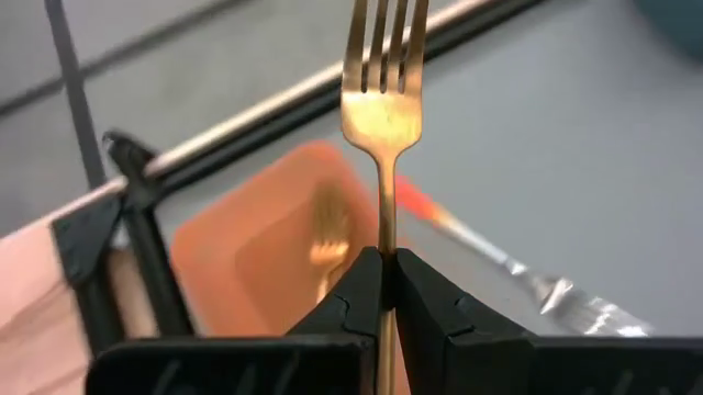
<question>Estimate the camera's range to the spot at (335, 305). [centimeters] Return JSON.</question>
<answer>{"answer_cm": 6.8}</answer>
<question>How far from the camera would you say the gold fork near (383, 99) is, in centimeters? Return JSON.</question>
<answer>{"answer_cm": 9.8}</answer>
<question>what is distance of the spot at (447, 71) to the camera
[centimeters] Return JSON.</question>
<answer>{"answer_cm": 30.3}</answer>
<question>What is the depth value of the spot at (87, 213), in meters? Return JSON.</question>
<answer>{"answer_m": 0.287}</answer>
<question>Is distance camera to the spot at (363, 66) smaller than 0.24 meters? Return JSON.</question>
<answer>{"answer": true}</answer>
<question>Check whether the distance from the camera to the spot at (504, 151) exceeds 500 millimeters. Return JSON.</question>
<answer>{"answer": false}</answer>
